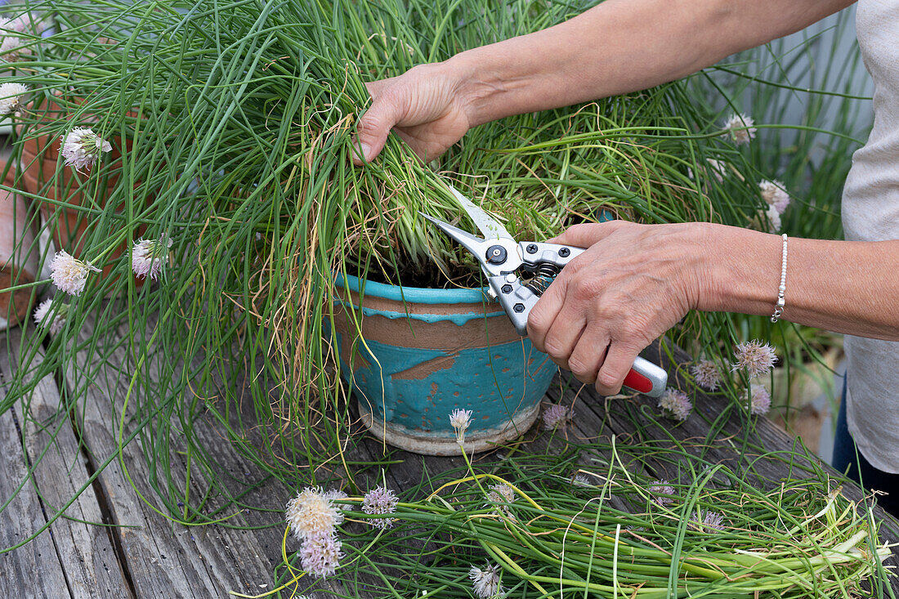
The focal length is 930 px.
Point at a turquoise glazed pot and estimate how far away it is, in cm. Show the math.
Position in the image: (436, 365)
Edges: (335, 322), (538, 409)
Span in the image = √((538 − 335)² + (409 − 322)²) = 221 px
Physical span ≈ 14.8 cm
Distance = focal length × physical span / span in the image = 930 × 14.8 / 221 = 62.3 cm
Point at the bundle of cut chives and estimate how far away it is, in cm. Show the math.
Position in the image: (616, 538)
Edges: (292, 561), (877, 538)
Span in the image = √((877 − 292)² + (561 − 538)²) = 585 px
Physical span ≈ 33.1 cm
Distance = focal length × physical span / span in the image = 930 × 33.1 / 585 = 52.6 cm
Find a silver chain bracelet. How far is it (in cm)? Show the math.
Position in the image: (782, 284)
Edges: (776, 321), (785, 234)
Span in the image = √((785 − 776)² + (321 − 234)²) = 87 px
Physical span ≈ 5.3 cm
Distance = focal length × physical span / span in the image = 930 × 5.3 / 87 = 56.7 cm
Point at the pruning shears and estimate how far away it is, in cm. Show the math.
Position in the image: (537, 283)
Edges: (420, 212), (661, 392)
Span in the image = √((661 − 420)² + (392 − 212)²) = 301 px
Physical span ≈ 19.1 cm
Distance = focal length × physical span / span in the image = 930 × 19.1 / 301 = 59.0 cm
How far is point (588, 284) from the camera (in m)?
0.569
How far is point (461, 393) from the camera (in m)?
0.634
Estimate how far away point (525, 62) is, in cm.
69.9
